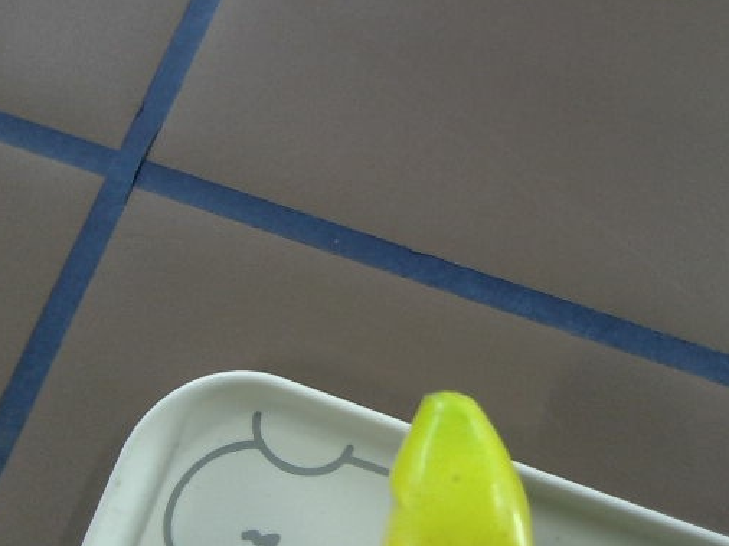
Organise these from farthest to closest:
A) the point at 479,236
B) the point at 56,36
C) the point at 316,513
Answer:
1. the point at 56,36
2. the point at 479,236
3. the point at 316,513

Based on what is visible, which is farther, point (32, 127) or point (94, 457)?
point (32, 127)

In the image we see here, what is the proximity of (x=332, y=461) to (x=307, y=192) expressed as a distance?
8.6 centimetres

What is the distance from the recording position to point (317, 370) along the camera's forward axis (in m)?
0.21

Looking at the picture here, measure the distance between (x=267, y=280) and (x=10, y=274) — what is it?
82 millimetres

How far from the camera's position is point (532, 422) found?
8.00 inches

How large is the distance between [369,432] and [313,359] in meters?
0.03

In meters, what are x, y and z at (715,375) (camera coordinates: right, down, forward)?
(0.110, 0.032, 0.205)

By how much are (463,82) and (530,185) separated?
0.04 meters

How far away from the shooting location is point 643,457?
0.20 m

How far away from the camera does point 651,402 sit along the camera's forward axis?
0.667 ft

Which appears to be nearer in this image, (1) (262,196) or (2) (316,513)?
(2) (316,513)

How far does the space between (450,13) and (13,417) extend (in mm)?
195

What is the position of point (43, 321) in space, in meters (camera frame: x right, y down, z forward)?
(-0.100, 0.015, 0.216)

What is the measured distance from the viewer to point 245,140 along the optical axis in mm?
228

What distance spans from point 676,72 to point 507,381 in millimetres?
124

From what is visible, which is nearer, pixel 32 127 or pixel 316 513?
pixel 316 513

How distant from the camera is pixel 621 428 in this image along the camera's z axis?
20.2 cm

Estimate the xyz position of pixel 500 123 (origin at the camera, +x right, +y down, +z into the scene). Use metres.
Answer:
(0.047, -0.051, 0.226)

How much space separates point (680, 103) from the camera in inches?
8.89

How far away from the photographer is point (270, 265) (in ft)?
0.71

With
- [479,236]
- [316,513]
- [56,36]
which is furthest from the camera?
[56,36]

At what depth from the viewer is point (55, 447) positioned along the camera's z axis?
0.678ft
